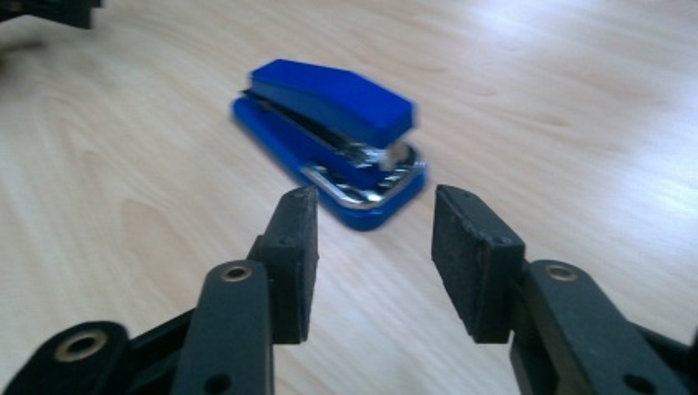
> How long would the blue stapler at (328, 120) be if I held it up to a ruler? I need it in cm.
11.3 centimeters.
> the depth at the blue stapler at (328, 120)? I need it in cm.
17.2 centimeters.
